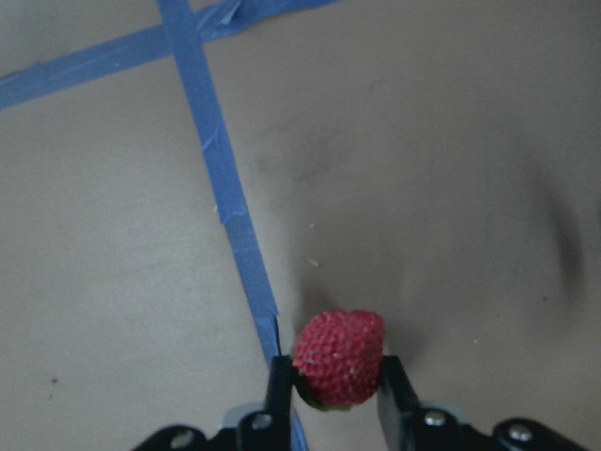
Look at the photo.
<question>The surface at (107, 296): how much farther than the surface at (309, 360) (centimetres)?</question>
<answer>2.6 centimeters</answer>
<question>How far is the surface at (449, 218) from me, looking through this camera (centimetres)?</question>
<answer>15.0 centimeters</answer>
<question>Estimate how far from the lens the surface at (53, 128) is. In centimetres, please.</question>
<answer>15.3 centimeters</answer>
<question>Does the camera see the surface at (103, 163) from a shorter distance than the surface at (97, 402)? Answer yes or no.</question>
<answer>yes</answer>
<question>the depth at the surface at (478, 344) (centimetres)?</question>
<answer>16.1 centimeters</answer>
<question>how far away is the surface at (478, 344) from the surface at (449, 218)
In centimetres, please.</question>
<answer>5.0 centimeters</answer>
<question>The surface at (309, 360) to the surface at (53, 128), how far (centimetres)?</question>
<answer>11.9 centimeters</answer>
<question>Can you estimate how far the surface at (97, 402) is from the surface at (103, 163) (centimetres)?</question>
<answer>10.0 centimeters</answer>
